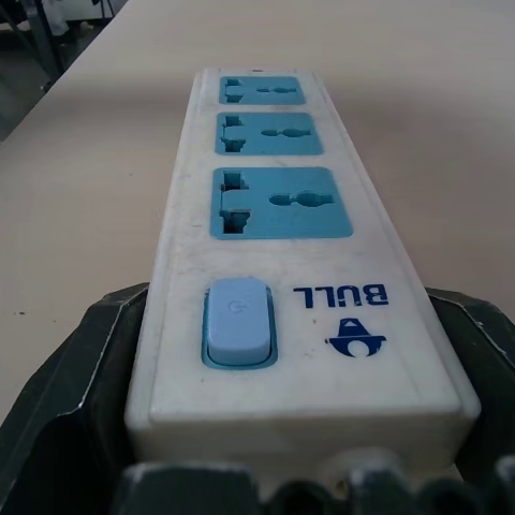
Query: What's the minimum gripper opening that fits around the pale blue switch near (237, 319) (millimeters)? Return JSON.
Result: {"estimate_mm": 11}
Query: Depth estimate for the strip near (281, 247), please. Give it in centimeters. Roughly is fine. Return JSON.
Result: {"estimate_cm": 9}
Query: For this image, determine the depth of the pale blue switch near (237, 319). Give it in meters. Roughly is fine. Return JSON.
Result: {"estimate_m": 0.07}
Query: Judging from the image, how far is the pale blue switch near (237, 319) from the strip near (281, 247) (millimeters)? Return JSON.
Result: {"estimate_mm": 23}
